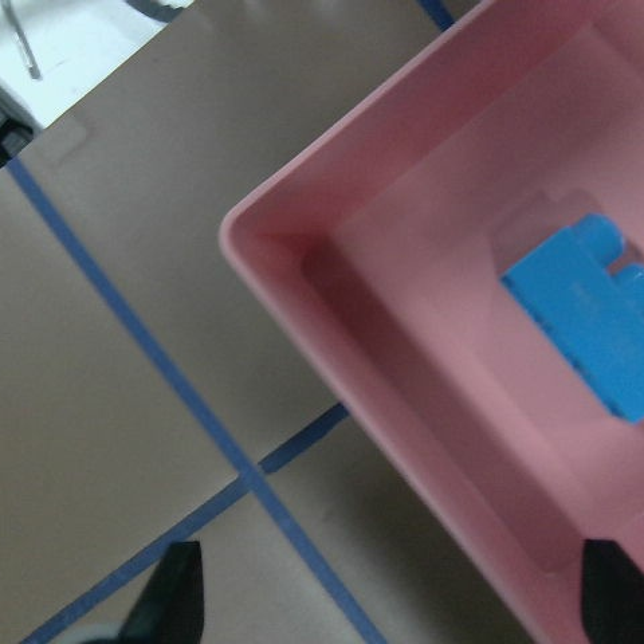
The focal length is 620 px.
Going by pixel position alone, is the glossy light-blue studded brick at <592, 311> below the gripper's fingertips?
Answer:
no
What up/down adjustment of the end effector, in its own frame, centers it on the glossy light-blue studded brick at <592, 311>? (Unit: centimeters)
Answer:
4.8 up
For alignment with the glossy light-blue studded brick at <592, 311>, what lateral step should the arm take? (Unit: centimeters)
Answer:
10.3 to the right
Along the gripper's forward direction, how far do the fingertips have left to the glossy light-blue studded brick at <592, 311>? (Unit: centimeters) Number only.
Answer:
14.2
